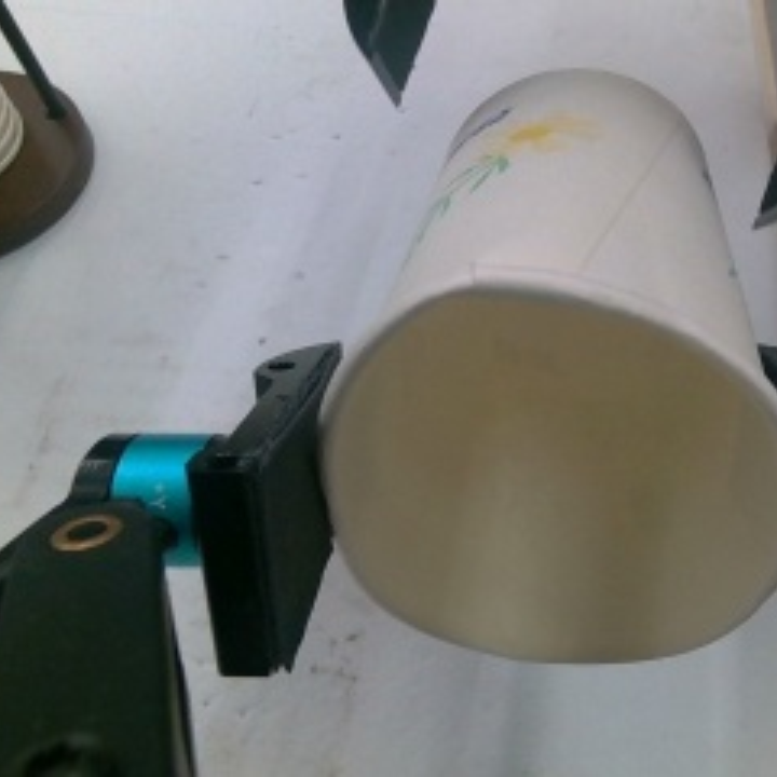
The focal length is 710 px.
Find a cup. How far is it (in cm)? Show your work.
Pixel: (564, 461)
Edges: (320, 464), (745, 317)
Apparent span = √((745 - 320)² + (464 - 317)²) = 450 px
True span ≈ 5.3 cm
Depth = focal length × true span / apparent span = 710 × 5.3 / 450 = 8.4 cm
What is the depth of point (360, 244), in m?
0.28
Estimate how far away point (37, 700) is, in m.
0.05
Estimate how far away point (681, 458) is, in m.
0.08
